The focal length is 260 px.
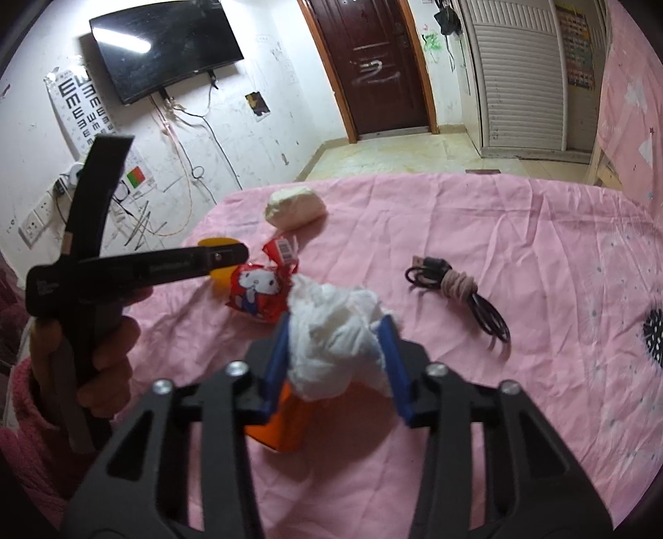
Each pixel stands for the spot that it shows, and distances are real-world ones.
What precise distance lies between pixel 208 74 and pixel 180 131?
1.486ft

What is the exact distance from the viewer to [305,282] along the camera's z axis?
0.13m

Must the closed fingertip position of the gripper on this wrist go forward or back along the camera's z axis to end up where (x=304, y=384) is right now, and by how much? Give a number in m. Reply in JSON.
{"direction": "back", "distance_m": 0.035}

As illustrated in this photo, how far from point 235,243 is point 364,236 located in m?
0.11

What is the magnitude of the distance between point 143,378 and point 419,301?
0.24 metres

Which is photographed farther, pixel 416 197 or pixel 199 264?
pixel 416 197

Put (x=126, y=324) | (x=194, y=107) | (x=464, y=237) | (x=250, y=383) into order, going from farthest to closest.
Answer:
(x=194, y=107), (x=464, y=237), (x=126, y=324), (x=250, y=383)

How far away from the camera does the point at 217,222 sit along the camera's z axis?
0.31 m

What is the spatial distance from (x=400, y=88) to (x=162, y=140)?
205.6cm

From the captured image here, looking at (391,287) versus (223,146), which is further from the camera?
(223,146)

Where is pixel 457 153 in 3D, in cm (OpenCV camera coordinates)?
(96.2, -86.2, 173.7)

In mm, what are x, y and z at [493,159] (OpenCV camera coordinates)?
(1185, -768, 1549)

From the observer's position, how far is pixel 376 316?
11.2cm

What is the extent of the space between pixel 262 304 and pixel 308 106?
2.60m

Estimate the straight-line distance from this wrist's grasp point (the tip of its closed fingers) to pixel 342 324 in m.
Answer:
0.03

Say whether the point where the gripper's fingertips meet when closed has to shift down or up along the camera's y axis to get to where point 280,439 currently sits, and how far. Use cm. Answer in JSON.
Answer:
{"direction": "down", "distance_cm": 4.5}

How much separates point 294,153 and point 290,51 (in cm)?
109.7

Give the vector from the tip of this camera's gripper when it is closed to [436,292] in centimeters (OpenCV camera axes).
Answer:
(6.2, -1.7, 2.1)

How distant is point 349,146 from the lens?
2.37 metres

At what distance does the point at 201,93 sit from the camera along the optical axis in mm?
1032

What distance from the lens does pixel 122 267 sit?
0.323ft

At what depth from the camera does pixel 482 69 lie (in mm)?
1100

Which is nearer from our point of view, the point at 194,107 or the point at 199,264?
the point at 199,264

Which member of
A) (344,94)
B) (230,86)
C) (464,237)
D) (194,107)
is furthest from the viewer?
(344,94)

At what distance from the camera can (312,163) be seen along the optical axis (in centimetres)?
227.3

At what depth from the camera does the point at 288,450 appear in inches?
3.84

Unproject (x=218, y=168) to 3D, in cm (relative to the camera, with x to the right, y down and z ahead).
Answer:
(-65.1, -51.0, 123.5)
